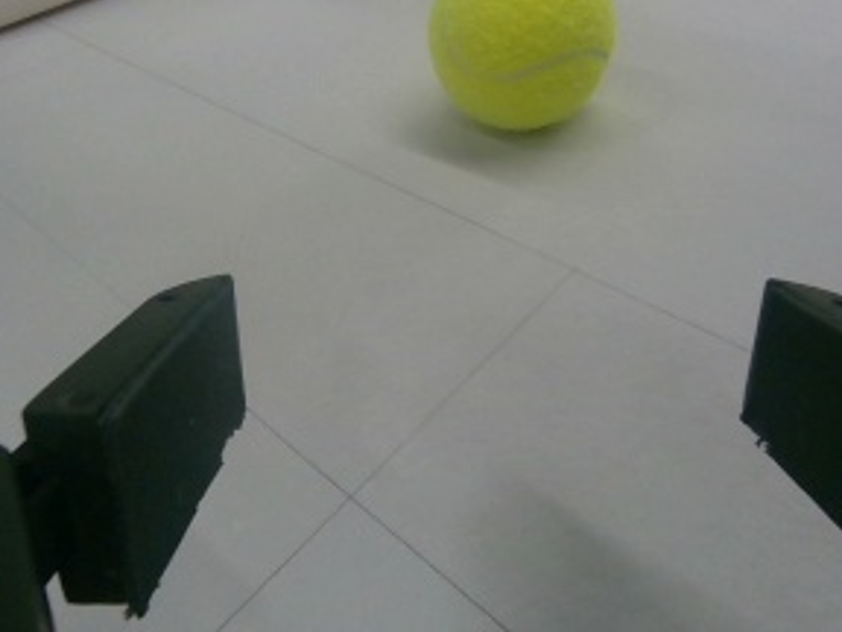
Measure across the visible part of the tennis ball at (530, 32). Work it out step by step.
Physical size ≈ 6.1 cm
Edge pixels: (431, 32), (612, 32)
Size in the image = 612 − 431 = 181 px
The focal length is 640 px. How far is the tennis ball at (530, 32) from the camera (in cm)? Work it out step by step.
Depth = focal length × physical size ÷ size in the image = 640 × 6.1 ÷ 181 = 21.6 cm
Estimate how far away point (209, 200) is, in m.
0.230
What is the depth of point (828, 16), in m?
0.300
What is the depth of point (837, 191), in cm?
20.8
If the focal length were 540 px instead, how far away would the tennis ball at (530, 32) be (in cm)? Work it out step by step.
Depth = focal length × physical size ÷ size in the image = 540 × 6.1 ÷ 181 = 18.2 cm
